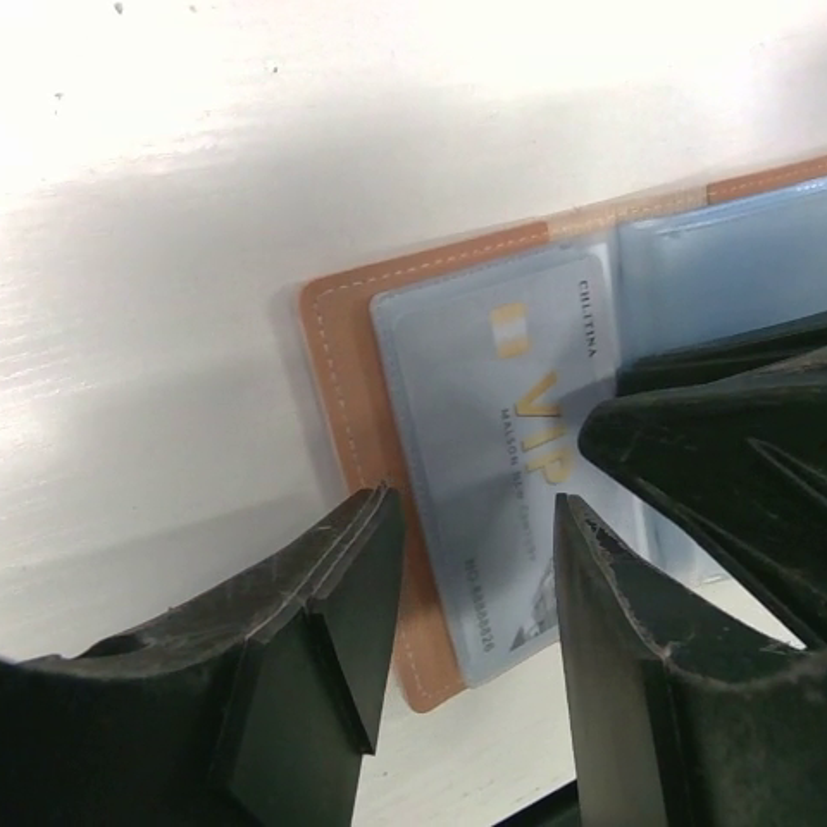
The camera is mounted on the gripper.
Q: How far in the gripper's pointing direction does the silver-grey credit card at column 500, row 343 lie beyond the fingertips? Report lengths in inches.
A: 1.4
